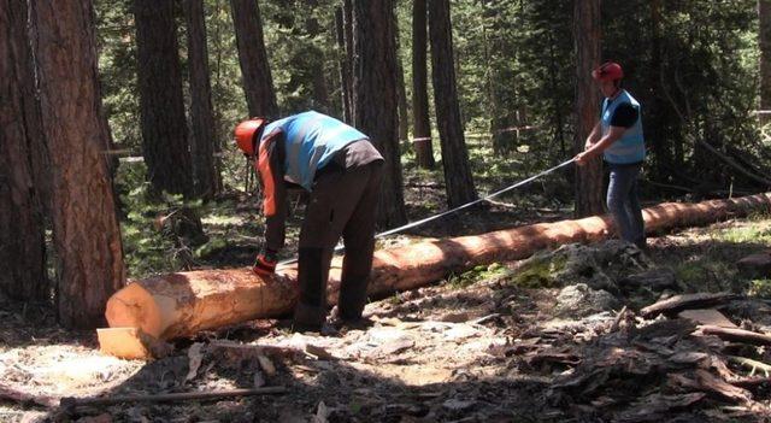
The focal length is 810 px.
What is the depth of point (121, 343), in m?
5.012
